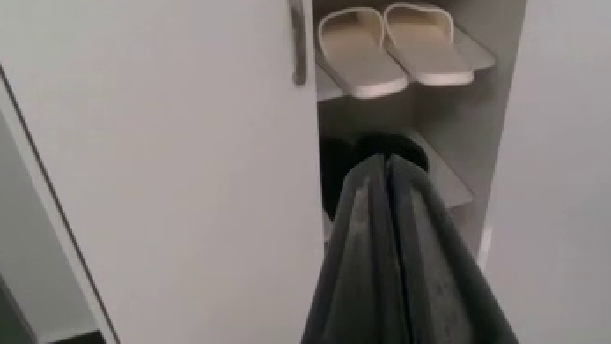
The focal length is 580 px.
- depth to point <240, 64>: 48.2 centimeters
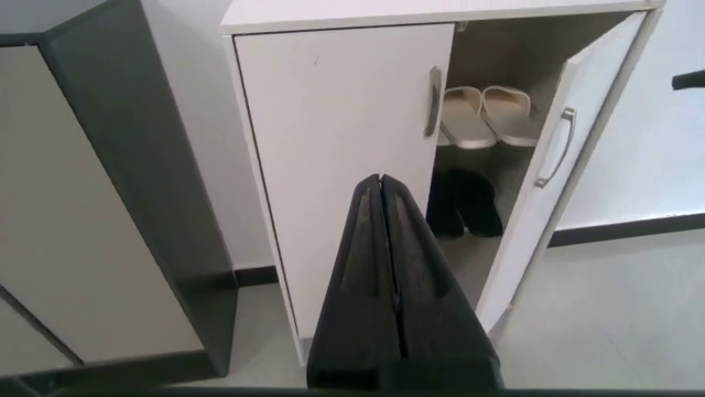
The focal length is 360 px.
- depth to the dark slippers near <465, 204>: 71.3 centimeters
